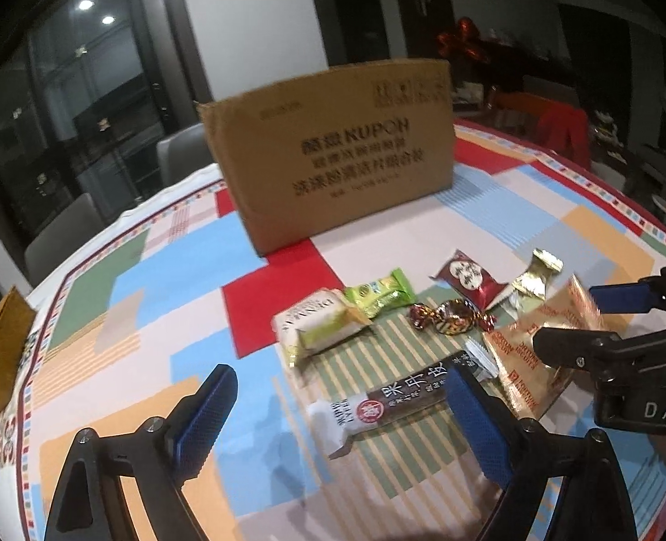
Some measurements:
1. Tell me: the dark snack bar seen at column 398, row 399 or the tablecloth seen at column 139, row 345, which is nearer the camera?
dark snack bar
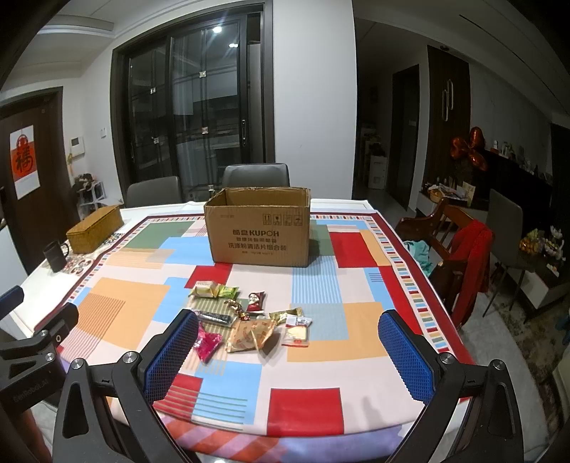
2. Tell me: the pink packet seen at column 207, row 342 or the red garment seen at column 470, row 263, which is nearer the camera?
pink packet
